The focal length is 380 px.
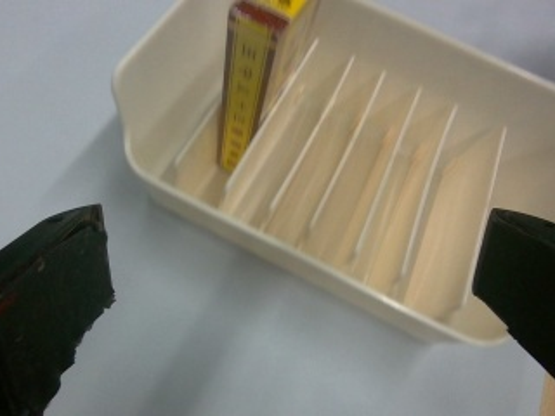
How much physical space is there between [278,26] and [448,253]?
0.177 meters

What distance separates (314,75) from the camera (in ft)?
0.864

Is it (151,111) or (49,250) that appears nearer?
(49,250)

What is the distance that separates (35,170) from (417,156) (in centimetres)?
26.3

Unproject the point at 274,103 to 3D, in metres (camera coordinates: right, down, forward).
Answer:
(-0.002, -0.060, 0.214)

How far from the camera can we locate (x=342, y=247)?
0.813ft

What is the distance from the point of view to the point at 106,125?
0.862 feet

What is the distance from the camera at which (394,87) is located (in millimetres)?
247

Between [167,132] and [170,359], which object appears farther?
[167,132]

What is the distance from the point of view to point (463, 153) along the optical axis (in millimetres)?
263

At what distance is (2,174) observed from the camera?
0.236 meters

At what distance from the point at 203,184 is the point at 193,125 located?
0.050 m

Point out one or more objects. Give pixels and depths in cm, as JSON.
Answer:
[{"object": "box", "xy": [248, 78], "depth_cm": 17.5}]

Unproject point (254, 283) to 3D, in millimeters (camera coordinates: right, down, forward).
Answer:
(-15, 47, 233)

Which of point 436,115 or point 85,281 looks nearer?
point 85,281

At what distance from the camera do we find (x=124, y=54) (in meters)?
0.292

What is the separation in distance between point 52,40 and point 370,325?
1.037 ft

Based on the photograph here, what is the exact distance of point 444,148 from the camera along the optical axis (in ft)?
0.874
